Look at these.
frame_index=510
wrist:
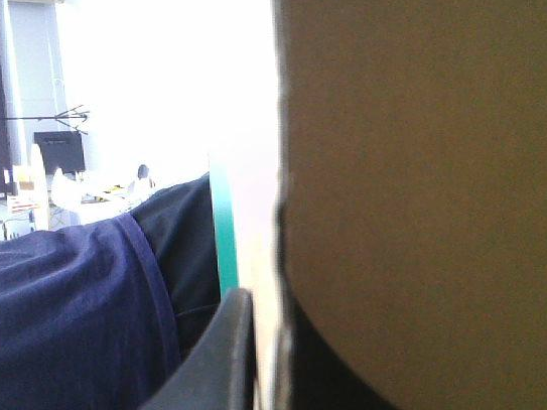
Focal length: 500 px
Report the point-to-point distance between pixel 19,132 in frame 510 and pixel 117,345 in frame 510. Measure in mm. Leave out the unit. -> 3738
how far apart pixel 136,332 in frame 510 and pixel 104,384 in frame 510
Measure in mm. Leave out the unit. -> 105
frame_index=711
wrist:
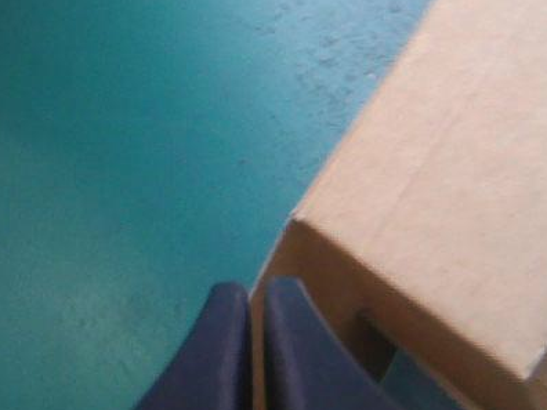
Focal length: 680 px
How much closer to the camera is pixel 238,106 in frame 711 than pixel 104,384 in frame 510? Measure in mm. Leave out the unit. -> 136
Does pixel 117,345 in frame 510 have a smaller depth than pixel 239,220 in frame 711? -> no
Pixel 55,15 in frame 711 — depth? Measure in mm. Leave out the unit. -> 574
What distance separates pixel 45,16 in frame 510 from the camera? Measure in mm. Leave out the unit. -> 3951
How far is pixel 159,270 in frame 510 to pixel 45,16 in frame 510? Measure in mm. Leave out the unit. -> 3885
